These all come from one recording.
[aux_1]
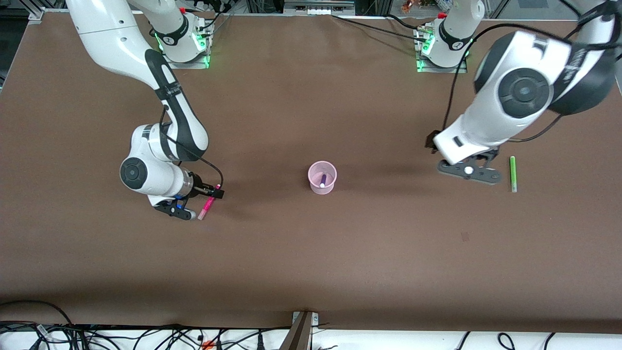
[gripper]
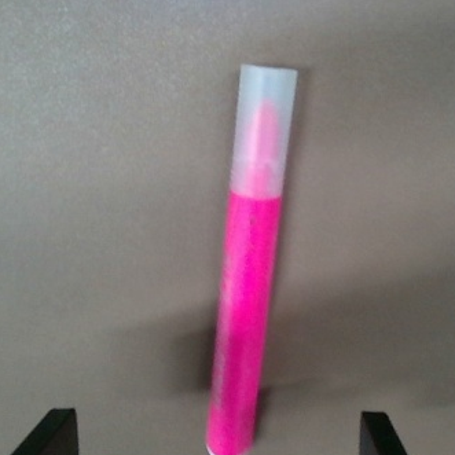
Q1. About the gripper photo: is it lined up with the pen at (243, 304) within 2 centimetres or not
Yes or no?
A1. No

